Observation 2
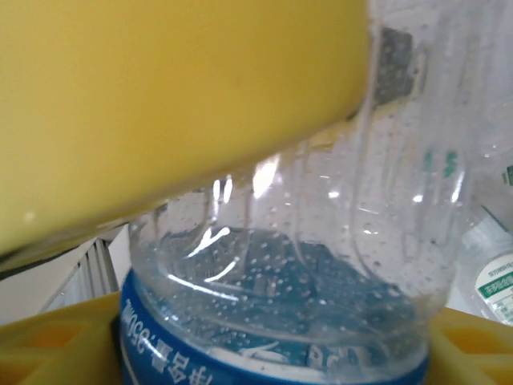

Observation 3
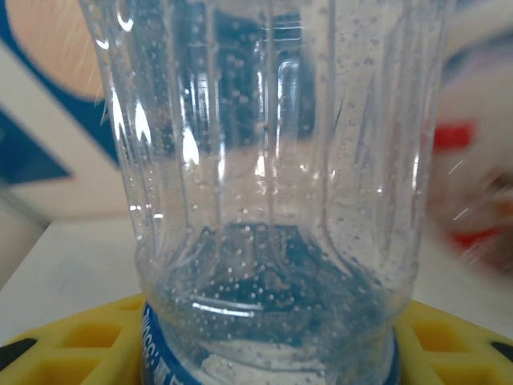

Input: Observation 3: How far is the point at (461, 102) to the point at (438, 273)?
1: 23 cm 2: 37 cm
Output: 1
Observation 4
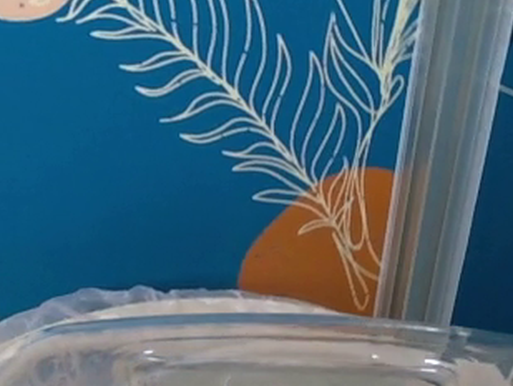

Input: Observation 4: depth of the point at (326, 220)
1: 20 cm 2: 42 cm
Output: 2
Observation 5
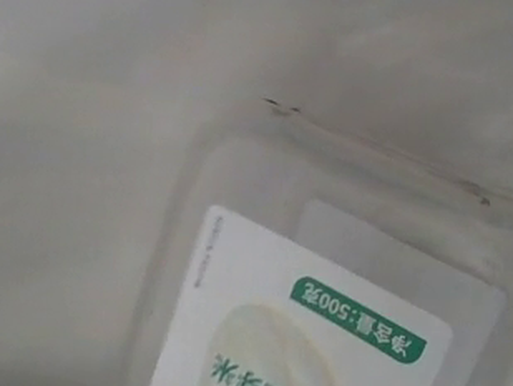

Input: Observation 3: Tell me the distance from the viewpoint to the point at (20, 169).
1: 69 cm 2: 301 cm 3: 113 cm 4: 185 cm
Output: 1
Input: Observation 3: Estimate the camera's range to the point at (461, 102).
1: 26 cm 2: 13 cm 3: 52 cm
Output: 1
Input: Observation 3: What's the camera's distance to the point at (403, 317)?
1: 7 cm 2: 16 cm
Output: 1
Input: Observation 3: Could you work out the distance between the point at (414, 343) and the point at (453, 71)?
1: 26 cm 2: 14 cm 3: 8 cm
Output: 1
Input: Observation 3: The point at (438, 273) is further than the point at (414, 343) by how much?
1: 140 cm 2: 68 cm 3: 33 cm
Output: 3
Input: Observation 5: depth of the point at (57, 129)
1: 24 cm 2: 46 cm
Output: 1
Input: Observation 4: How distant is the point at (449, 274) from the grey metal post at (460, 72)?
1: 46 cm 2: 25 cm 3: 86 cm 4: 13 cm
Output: 4
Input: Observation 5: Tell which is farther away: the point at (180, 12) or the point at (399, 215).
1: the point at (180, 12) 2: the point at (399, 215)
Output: 1
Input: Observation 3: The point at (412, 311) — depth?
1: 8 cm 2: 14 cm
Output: 1
